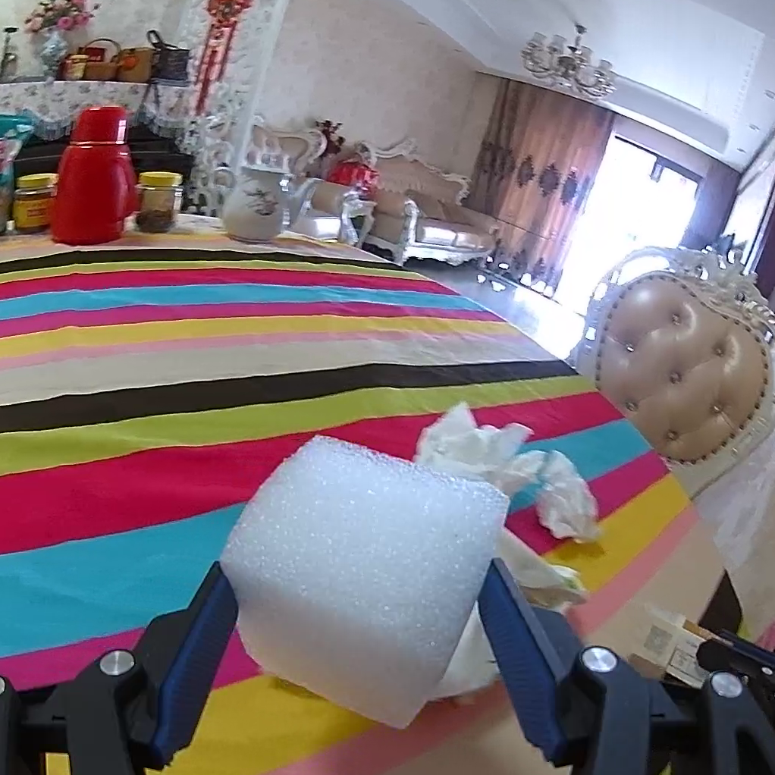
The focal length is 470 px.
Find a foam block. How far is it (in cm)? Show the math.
Location: (354, 563)
Endpoints: (236, 525), (468, 616)
Apparent span = √((468 − 236)² + (616 − 525)²) = 249 px
Physical span ≈ 6.1 cm
Depth = focal length × physical span ÷ apparent span = 470 × 6.1 ÷ 249 = 11.5 cm
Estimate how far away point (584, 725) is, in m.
0.063
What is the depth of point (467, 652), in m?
0.191
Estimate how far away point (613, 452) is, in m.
0.492
